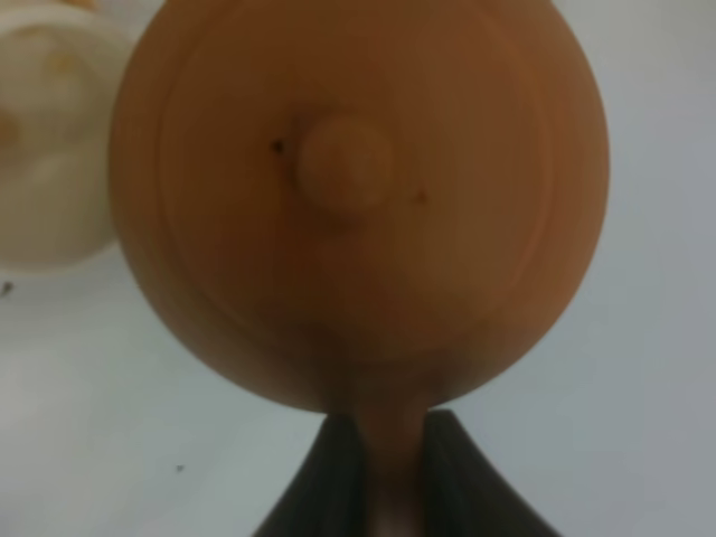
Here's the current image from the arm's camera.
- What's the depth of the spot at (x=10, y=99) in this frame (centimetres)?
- Its depth is about 16.8 cm.
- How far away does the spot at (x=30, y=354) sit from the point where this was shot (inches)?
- Somewhere near 8.3 in.
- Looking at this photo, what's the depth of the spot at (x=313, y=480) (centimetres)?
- It's roughly 9.2 cm from the lens.
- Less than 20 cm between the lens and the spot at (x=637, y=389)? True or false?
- False.
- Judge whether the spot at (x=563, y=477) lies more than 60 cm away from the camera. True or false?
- False.
